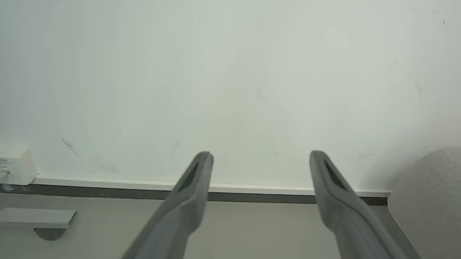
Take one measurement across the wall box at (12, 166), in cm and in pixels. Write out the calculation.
True size: about 11.9 cm
Endpoints: (1, 143), (22, 185)
Size in the image = sqrt((22 - 1)^2 + (185 - 143)^2) = 47 px
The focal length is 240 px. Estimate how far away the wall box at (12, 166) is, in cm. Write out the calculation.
Distance = focal length * true size / size in the image = 240 * 11.9 / 47 = 60.8 cm
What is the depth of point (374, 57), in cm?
58.2
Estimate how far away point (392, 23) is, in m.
0.543
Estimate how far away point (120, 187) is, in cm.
68.6
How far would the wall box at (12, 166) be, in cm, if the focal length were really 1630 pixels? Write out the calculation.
Distance = focal length * true size / size in the image = 1630 * 11.9 / 47 = 412.7 cm
